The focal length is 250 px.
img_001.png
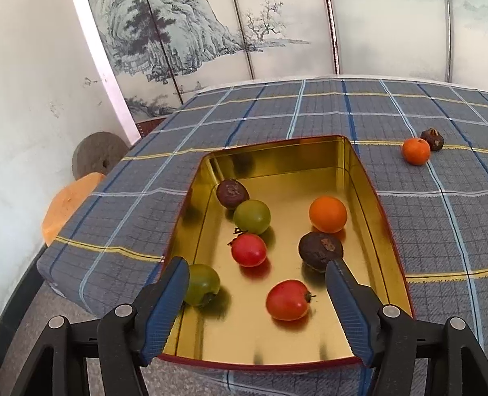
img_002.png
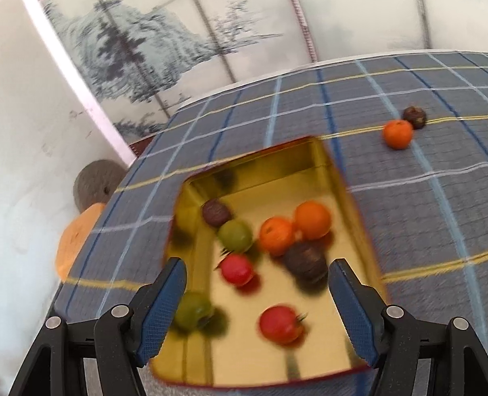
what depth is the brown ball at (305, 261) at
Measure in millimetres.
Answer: 191
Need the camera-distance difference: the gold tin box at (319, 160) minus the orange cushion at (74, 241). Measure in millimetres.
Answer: -489
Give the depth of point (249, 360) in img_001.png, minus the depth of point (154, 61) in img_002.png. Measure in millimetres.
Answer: -1019
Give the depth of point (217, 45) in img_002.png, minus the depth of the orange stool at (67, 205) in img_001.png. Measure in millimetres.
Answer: 329
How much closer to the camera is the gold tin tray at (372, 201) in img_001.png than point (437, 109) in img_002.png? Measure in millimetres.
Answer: 86
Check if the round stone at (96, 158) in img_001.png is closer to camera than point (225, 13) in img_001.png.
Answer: no
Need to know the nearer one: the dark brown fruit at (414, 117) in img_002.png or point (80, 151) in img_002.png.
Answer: dark brown fruit at (414, 117) in img_002.png
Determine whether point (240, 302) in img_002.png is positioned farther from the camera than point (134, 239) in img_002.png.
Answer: no
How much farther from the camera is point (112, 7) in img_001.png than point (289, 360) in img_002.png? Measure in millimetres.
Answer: 873
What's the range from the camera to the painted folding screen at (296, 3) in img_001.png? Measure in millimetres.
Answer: 763
